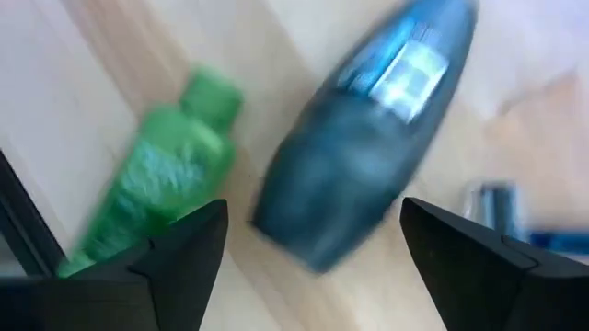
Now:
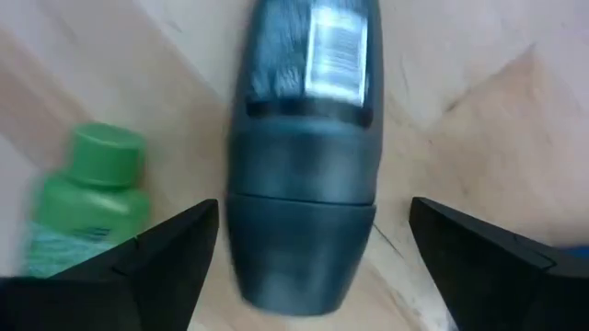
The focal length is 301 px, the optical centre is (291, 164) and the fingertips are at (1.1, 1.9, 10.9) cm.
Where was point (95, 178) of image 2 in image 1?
[201, 112]
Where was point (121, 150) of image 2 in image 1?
[226, 96]
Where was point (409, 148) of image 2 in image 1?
[467, 138]
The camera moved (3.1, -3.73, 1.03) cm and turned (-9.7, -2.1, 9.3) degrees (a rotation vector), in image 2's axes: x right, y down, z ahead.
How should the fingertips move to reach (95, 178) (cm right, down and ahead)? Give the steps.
Same point in image 1: (201, 112)
Lens distortion: small
Without the rotation = (201, 112) rotated by (9.7, 2.1, -9.3) degrees = (198, 74)
Disparity in y = 74 - 178 = -104 px
Pixels from centre = 74 - 164 = -90 px
Depth = (focal length * move down - pixels from centre * move ahead) / disparity = (301 * (-3.73) - (-90) * 1.03) / (-104) = (-1122.73 - (-92.7)) / (-104) = -1030.03 / (-104) = 9.9 cm
Right of the camera = (x - centre x) * depth / focal length = (95 - 291) * 9.9 / 301 = -6.4 cm
Down from the camera = (y - centre y) * depth / focal length = (178 - 164) * 9.9 / 301 = 0.5 cm
From the fingertips = (right, down, depth) - fingertips = (-6.4, 0.5, 9.9) - (1.1, 1.9, 10.9) = (-7.5, -1.4, -1.0) cm
Is that point where the fingertips would close? no
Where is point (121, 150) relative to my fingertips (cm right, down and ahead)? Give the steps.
Same point in image 1: (226, 96)
Lens distortion: small
Without the rotation = (226, 96) rotated by (9.7, 2.1, -9.3) degrees = (220, 52)
Disparity in x = 220 - 121 = 99 px
Pixels from centre = 220 - 291 = -71 px
Depth = (focal length * move right - pixels from centre * move ahead) / disparity = (301 * 3.1 - (-71) * 1.03) / 99 = (933.1 - (-73.13)) / 99 = 1006.23 / 99 = 10.2 cm
Right of the camera = (x - centre x) * depth / focal length = (121 - 291) * 10.2 / 301 = -5.8 cm
Down from the camera = (y - centre y) * depth / focal length = (150 - 164) * 10.2 / 301 = -0.5 cm
From the fingertips = (right, down, depth) - fingertips = (-5.8, -0.5, 10.2) - (1.1, 1.9, 10.9) = (-6.9, -2.4, -0.7) cm
Is that point where the fingertips would close? no
